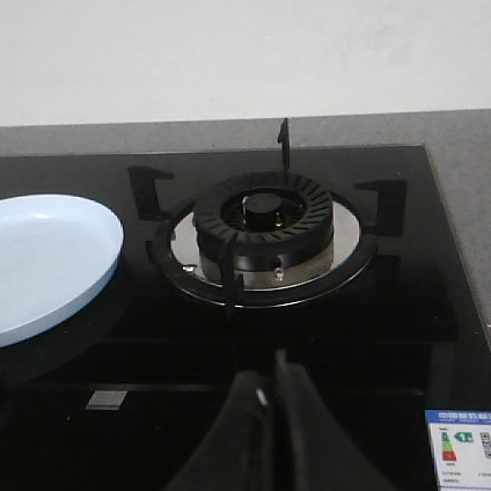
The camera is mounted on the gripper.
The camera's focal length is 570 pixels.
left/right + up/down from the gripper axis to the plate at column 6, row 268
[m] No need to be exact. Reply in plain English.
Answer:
You'd move 0.21 meters left and 0.10 meters down.
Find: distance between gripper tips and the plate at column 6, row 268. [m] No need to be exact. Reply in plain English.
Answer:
0.39 meters.
